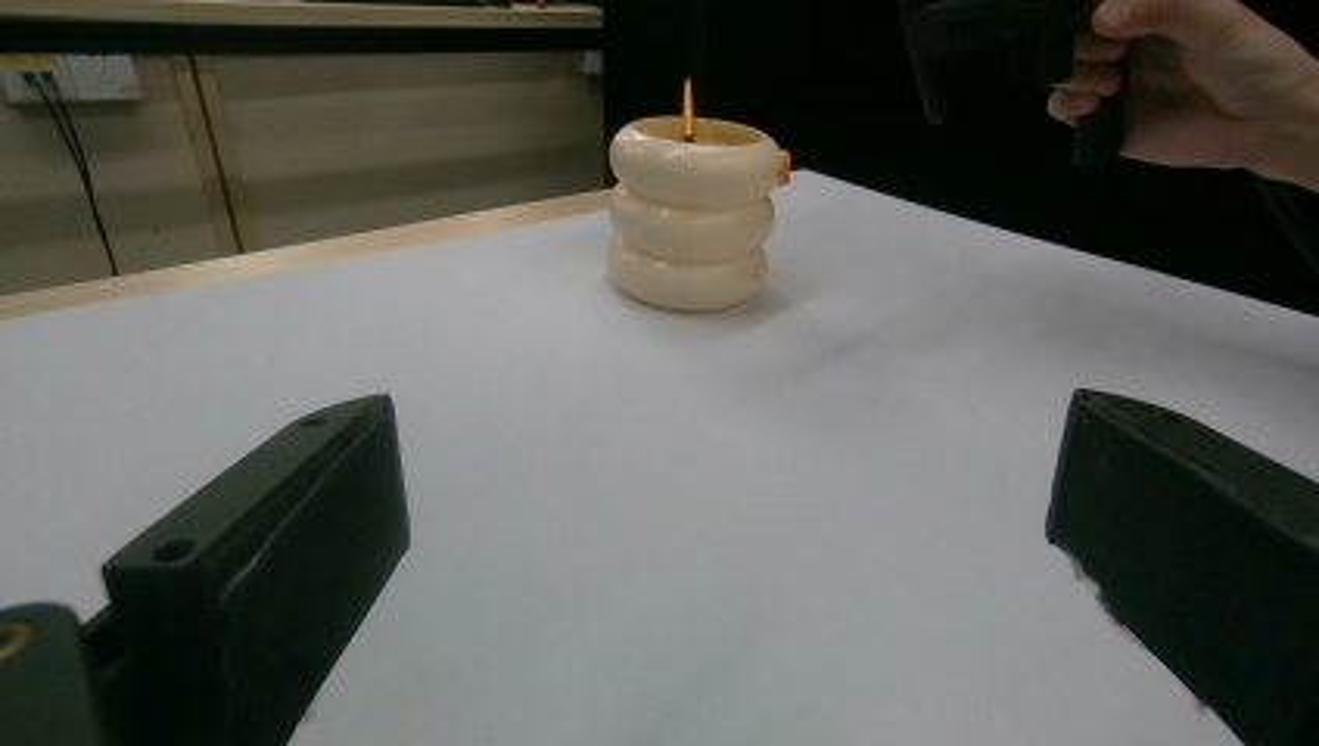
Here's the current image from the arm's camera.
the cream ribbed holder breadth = 99 mm
